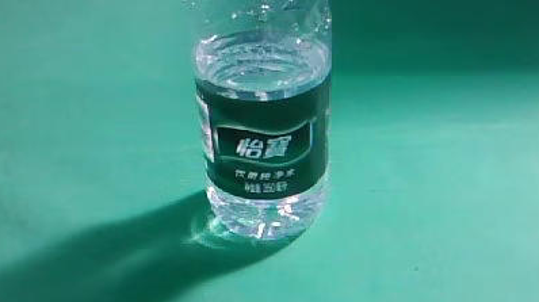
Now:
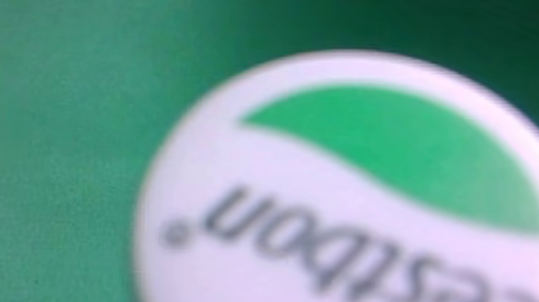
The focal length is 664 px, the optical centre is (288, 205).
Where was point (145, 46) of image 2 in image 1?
[177, 44]
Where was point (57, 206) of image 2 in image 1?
[130, 106]
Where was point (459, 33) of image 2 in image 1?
[368, 27]
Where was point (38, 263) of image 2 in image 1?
[122, 127]
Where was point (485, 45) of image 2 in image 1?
[384, 31]
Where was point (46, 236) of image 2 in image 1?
[125, 117]
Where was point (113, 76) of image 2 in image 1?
[158, 56]
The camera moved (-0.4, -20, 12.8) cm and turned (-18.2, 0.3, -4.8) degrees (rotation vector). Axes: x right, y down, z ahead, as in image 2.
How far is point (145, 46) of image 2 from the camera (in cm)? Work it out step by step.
Same point in image 1: (177, 44)
Lens distortion: small
With the camera's turn undone = (177, 44) rotated by (18.2, -0.3, 4.8) degrees = (183, -218)
Shift in y = -218 - 46 = -264 px
Pixels from centre = -218 - 205 = -423 px
Depth = (focal length * move down - pixels from centre * move ahead) / shift = (664 * (-20) - (-423) * 12.8) / (-264) = (-13280 - (-5414.4)) / (-264) = -7865.6 / (-264) = 29.8 cm
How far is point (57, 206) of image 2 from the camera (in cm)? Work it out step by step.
Same point in image 1: (130, 106)
Lens distortion: small
With the camera's turn undone = (130, 106) rotated by (18.2, -0.3, 4.8) degrees = (128, -144)
Shift in y = -144 - 206 = -350 px
Pixels from centre = -144 - 205 = -349 px
Depth = (focal length * move down - pixels from centre * move ahead) / shift = (664 * (-20) - (-349) * 12.8) / (-350) = (-13280 - (-4467.2)) / (-350) = -8812.8 / (-350) = 25.2 cm
